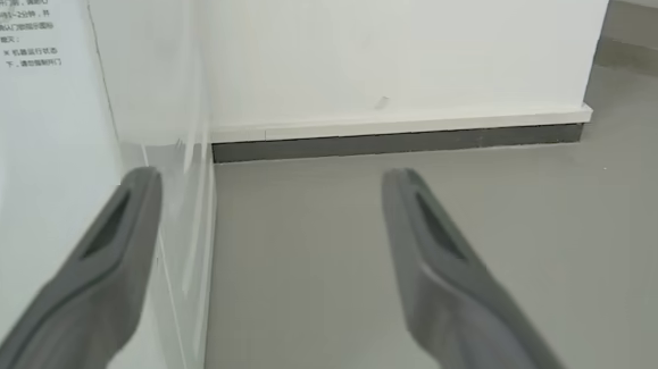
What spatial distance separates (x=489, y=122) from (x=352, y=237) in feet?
1.135

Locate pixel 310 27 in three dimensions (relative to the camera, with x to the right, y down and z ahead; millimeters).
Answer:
(-32, -257, 907)

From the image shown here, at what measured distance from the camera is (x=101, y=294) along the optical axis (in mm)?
80

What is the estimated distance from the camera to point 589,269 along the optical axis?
83.7 centimetres

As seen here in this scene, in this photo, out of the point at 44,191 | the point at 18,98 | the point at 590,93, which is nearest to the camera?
the point at 18,98

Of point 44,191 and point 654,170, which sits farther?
point 654,170

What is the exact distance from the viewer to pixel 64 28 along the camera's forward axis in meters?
0.273

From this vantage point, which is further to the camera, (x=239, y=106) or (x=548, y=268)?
(x=239, y=106)

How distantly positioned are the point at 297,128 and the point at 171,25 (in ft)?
1.633

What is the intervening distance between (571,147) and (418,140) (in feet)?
0.931

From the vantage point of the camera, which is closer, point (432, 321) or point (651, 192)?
point (432, 321)

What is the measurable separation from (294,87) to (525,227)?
17.02 inches

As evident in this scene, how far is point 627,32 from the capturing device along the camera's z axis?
1.413 metres

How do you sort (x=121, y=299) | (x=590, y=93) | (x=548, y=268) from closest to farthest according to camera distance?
(x=121, y=299) < (x=548, y=268) < (x=590, y=93)

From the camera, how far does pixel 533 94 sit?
101.8cm

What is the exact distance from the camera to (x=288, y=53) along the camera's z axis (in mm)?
931

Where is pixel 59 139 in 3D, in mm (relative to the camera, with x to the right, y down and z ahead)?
(-157, -27, 310)

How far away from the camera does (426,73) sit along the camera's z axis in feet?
3.196

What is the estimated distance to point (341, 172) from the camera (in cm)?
103.0

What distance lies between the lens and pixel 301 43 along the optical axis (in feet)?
3.028

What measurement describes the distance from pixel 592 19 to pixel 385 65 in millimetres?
332

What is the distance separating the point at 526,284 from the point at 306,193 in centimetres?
37.0

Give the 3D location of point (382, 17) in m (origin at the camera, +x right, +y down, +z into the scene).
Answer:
(0.083, -0.271, 0.907)
